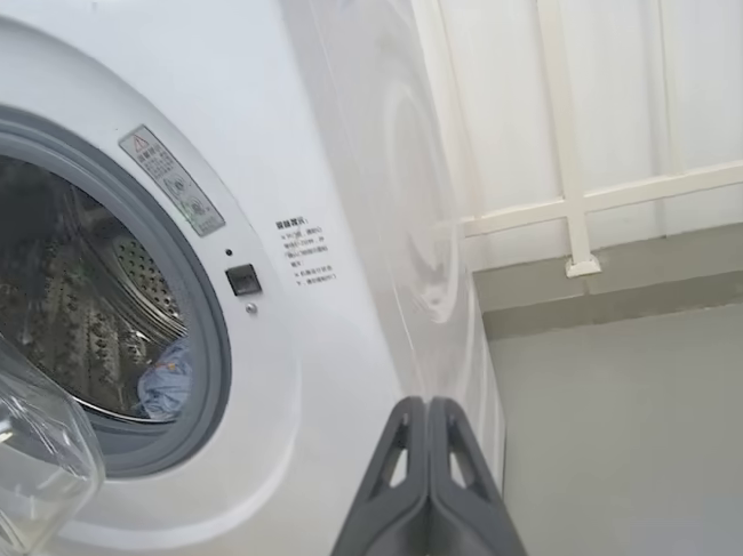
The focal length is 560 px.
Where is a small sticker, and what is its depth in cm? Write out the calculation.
Pixel: (143, 146)
Edges: (130, 133), (216, 229)
Size in pixels = sqrt((216 - 130)^2 + (229 - 133)^2) = 129 px
True size: about 8.3 cm
Depth = focal length * true size / size in pixels = 560 * 8.3 / 129 = 36.0 cm
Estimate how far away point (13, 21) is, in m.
0.324
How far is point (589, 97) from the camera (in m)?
1.081
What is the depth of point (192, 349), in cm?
43.0
